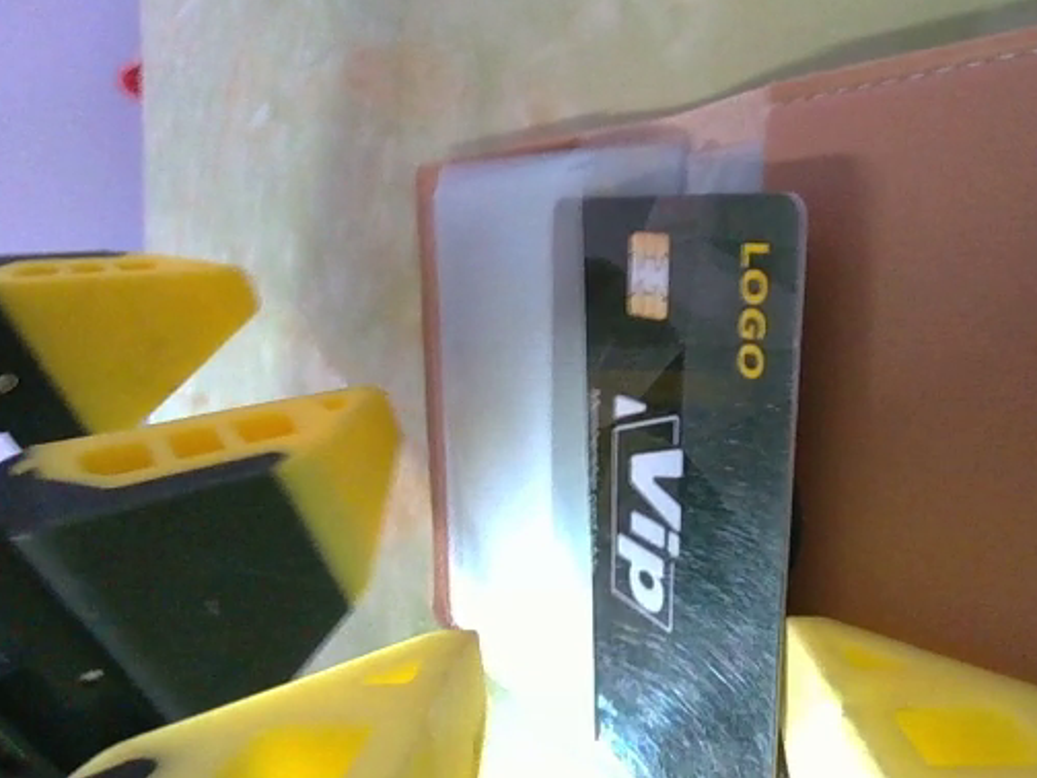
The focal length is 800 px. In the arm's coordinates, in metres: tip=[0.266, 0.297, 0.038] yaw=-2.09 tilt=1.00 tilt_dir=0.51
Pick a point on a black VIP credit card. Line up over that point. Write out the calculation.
Black VIP credit card: pixel (696, 490)
Where the gripper would land: (702, 639)
Offset right in the image ~ 0.001 m
Offset up in the image ~ 0.018 m
Image right, in the arm's axes = (cos(yaw), sin(yaw)) = (cos(-2.09), sin(-2.09)) = (-0.496, -0.868)
Image up, in the arm's axes = (-sin(yaw), cos(yaw)) = (0.868, -0.496)
Move = offset right * image right + offset up * image up = 0.001 * (-0.496, -0.868) + 0.018 * (0.868, -0.496) = (0.015, -0.010) m
Target = tip + move = (0.266, 0.297) + (0.015, -0.010) = (0.281, 0.287) m
Length of the move = sqrt(0.015**2 + (-0.010)**2) = 0.018 m
Lined up to begin with (within 0.02 m)? 0.018 < 0.02, so yes
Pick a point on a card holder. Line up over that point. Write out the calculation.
Card holder: pixel (1021, 305)
Where the gripper would land: (702, 639)
Offset right in the image ~ 0.033 m
Offset up in the image ~ 0.039 m
Image right, in the arm's axes = (cos(yaw), sin(yaw)) = (cos(-2.09), sin(-2.09)) = (-0.496, -0.868)
Image up, in the arm's axes = (-sin(yaw), cos(yaw)) = (0.868, -0.496)
Move = offset right * image right + offset up * image up = 0.033 * (-0.496, -0.868) + 0.039 * (0.868, -0.496) = (0.017, -0.048) m
Target = tip + move = (0.266, 0.297) + (0.017, -0.048) = (0.283, 0.249) m
Length of the move = sqrt(0.017**2 + (-0.048)**2) = 0.051 m
Lined up to begin with (within 0.02 m)? 0.051 >= 0.02, so no
